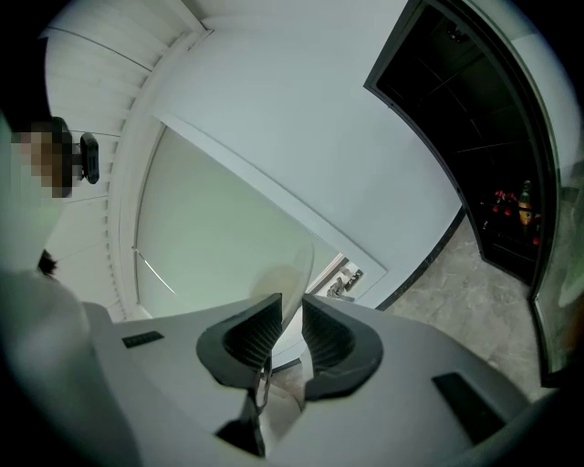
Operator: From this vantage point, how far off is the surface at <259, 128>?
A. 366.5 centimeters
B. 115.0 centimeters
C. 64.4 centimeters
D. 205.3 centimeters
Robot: C
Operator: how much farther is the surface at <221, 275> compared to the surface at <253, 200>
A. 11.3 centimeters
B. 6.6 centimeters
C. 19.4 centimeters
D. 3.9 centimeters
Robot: C
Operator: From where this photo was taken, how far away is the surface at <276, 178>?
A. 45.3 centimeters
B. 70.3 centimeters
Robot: B
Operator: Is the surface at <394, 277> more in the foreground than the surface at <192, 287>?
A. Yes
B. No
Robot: A
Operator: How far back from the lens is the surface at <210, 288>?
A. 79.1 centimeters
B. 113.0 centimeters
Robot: B
